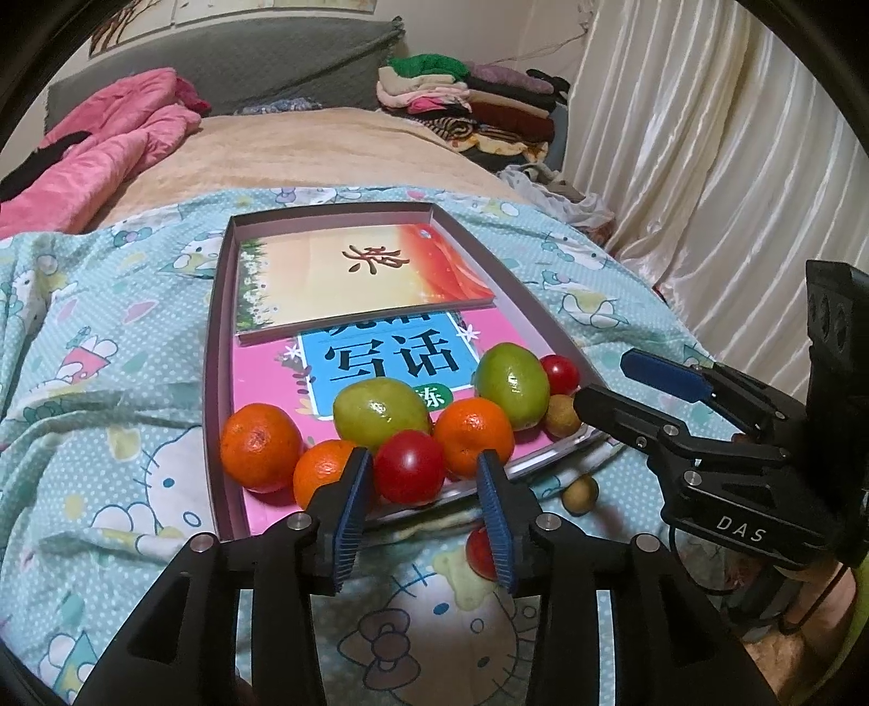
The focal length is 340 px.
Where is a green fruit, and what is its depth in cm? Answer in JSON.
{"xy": [511, 378], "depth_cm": 17.6}
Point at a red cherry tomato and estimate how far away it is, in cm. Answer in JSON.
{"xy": [408, 464], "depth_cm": 12.3}
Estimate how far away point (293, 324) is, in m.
0.211
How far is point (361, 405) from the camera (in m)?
0.148
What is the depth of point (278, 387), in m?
0.185
